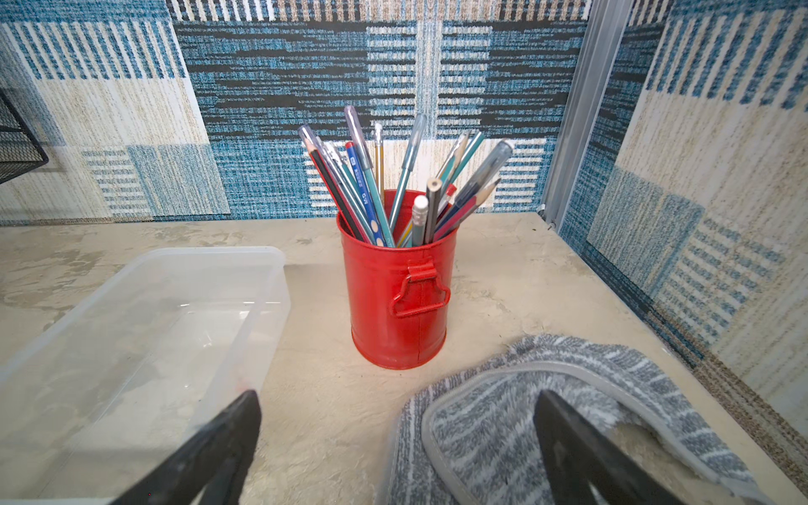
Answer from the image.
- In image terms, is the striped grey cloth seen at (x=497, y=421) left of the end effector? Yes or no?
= no
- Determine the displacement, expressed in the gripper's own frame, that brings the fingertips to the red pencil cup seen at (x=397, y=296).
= left: 0.3 cm, down: 2.7 cm, forward: 9.9 cm
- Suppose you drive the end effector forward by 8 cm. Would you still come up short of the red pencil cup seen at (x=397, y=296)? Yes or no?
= yes
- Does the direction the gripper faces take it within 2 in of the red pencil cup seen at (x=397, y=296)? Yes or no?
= yes
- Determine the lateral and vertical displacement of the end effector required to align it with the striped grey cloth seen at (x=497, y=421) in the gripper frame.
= right: 6.1 cm, down: 8.3 cm
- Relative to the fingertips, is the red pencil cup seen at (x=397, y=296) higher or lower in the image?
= higher
